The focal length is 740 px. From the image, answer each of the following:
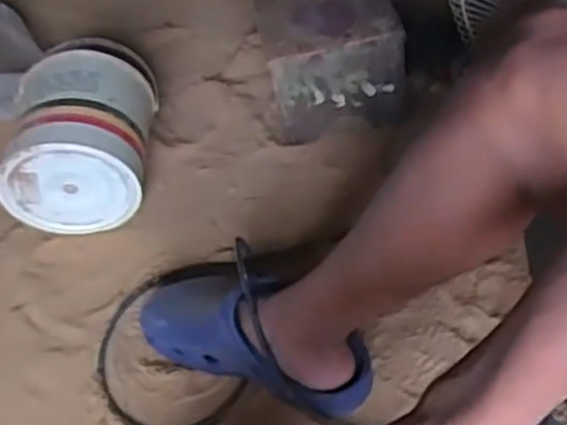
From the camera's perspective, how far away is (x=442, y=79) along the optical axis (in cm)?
112.3

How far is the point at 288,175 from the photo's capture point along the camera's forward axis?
3.480ft

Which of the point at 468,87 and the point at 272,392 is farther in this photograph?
the point at 272,392

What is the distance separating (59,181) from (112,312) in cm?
17.8

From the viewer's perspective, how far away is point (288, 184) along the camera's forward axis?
1046mm

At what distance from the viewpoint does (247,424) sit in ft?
2.661

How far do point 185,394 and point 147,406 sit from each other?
4.3cm

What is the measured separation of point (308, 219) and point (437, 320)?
0.752 feet

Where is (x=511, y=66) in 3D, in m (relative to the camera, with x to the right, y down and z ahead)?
(0.149, -0.095, 0.466)

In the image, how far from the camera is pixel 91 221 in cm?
103.4

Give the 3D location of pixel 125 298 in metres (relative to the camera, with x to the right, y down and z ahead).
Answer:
(-0.190, 0.102, 0.943)

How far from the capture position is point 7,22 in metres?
1.239

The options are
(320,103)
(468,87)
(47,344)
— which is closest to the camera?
(468,87)

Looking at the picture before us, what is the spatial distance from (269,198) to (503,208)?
1.741ft

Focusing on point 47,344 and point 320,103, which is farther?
point 320,103

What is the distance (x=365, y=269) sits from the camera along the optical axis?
0.643 m

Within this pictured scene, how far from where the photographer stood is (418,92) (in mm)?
1121

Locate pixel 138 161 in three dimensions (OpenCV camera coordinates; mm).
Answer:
(-187, -68, 983)

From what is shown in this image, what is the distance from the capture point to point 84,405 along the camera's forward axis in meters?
0.851

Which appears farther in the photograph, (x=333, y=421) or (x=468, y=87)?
(x=333, y=421)

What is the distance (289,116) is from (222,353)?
386 millimetres

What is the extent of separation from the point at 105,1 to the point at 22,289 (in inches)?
23.04

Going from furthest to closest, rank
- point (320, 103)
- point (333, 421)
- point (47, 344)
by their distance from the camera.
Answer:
point (320, 103) > point (47, 344) > point (333, 421)
